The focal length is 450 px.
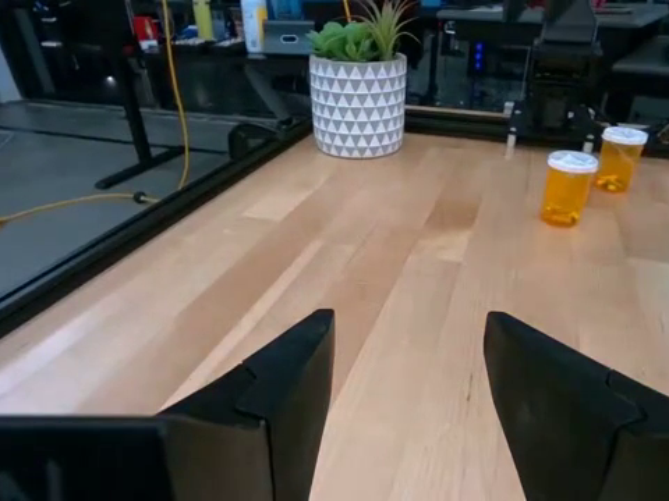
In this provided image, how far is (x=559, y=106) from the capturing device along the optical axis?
2.040 feet

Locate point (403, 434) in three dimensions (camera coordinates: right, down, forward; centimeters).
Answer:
(3.8, 10.2, 24.5)

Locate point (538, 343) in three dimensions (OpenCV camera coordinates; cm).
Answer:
(3.9, 1.8, 8.2)

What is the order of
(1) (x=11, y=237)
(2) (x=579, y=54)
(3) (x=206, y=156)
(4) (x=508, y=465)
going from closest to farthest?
(4) (x=508, y=465) → (2) (x=579, y=54) → (1) (x=11, y=237) → (3) (x=206, y=156)

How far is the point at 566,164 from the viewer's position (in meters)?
0.418

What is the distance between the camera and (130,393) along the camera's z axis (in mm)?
284

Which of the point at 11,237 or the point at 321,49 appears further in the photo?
the point at 11,237

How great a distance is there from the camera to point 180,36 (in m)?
2.248

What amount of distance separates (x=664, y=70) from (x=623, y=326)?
2.746 feet

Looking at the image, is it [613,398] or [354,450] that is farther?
[354,450]

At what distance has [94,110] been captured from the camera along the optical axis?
3.887 meters

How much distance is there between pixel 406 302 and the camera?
0.347m

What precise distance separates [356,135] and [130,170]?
2.433m

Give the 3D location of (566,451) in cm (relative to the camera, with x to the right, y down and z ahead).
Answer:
(3.6, 3.1, 6.7)

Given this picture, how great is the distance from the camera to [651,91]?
89.2cm

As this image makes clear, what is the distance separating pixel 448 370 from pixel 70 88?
171.59 inches

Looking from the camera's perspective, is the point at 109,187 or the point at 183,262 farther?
the point at 109,187

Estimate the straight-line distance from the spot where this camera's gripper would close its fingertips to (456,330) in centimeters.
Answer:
22.3

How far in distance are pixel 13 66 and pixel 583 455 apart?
4.702m

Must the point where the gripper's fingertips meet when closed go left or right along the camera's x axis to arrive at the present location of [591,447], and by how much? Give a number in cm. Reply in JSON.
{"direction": "right", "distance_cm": 1.7}

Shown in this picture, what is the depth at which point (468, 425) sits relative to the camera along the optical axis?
24.8cm

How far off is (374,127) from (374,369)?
1.347 feet

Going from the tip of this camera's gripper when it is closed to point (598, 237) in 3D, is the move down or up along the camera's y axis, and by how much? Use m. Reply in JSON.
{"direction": "up", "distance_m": 0.033}

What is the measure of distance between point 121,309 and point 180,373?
95 millimetres

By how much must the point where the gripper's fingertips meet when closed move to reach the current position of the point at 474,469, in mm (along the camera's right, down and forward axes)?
(53, 93, 116)

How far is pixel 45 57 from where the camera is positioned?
3695 mm

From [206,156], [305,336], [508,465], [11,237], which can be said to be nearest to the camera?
[305,336]
